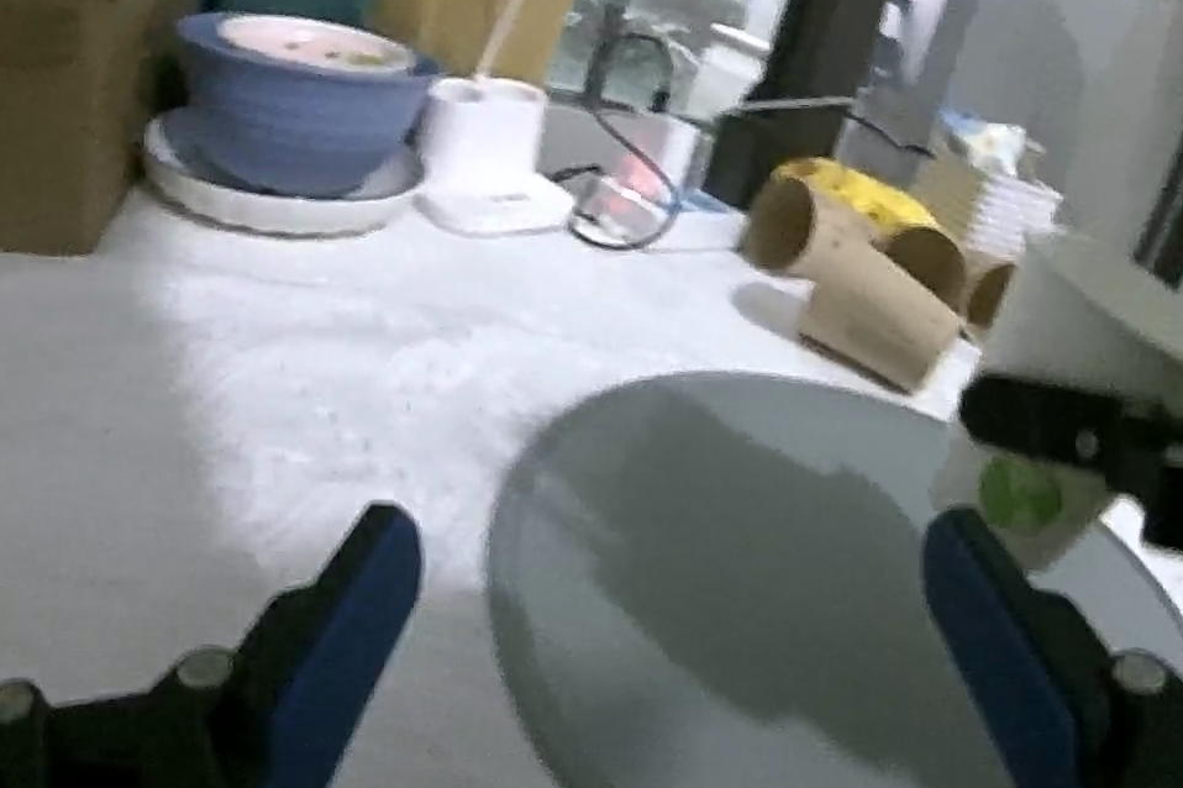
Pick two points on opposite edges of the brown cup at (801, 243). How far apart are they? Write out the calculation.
True span ≈ 6.6 cm
Opposite edges: (785, 276), (827, 196)
Apparent span = √((827 − 785)² + (276 − 196)²) = 90 px
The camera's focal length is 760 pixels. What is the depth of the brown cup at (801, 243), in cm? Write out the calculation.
Distance = focal length × true span ÷ apparent span = 760 × 6.6 ÷ 90 = 55.7 cm
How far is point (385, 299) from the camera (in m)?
0.346
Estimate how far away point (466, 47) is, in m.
0.476
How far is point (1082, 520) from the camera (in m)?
0.179
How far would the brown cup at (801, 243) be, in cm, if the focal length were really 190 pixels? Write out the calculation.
Distance = focal length × true span ÷ apparent span = 190 × 6.6 ÷ 90 = 13.9 cm
